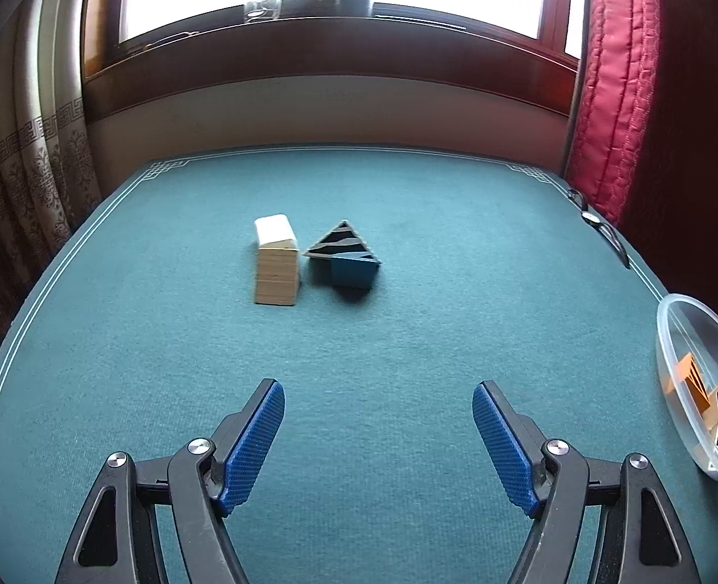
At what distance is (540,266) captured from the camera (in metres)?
0.26

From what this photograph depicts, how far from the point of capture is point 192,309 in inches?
8.00

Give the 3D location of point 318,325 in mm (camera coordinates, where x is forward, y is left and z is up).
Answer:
(200, 27, -22)

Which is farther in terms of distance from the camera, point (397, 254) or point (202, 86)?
point (202, 86)

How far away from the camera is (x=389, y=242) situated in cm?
27.0

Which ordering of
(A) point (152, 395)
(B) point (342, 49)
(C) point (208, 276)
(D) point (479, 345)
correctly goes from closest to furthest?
(A) point (152, 395)
(D) point (479, 345)
(C) point (208, 276)
(B) point (342, 49)

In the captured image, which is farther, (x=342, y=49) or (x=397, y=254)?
(x=342, y=49)

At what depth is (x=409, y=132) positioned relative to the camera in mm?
498

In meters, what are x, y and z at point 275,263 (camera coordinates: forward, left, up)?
(0.210, 0.059, 0.020)

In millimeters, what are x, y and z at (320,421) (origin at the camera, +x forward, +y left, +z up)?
(152, 21, -68)

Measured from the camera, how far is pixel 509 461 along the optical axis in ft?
0.23

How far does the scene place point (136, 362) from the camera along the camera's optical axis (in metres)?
0.17

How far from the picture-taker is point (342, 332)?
0.643 ft

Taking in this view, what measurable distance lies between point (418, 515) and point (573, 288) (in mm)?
241

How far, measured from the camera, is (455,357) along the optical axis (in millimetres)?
184

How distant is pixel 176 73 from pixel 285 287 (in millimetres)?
526

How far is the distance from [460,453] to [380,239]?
0.19 metres

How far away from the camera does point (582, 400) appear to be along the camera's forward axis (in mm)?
157

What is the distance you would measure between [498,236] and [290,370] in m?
0.24

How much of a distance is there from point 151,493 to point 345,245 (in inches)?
7.51

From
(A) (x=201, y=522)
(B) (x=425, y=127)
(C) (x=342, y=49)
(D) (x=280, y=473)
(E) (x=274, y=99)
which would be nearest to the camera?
(A) (x=201, y=522)

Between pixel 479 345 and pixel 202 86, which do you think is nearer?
pixel 479 345
